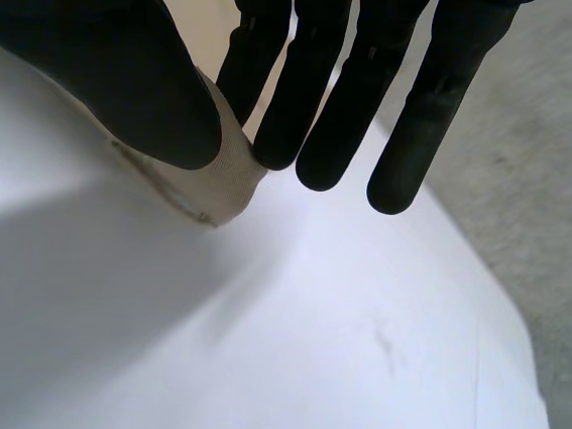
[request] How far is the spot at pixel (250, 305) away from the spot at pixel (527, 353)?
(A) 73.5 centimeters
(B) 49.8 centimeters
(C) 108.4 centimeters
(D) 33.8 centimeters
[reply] B
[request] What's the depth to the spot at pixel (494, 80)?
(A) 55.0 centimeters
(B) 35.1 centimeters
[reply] A
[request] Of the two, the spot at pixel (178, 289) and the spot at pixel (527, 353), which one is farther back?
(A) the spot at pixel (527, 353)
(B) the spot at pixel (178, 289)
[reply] A
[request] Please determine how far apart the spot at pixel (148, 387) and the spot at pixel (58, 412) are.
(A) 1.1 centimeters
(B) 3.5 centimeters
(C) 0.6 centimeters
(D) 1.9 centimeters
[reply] B
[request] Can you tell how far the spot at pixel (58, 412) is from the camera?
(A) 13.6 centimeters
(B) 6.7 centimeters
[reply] A
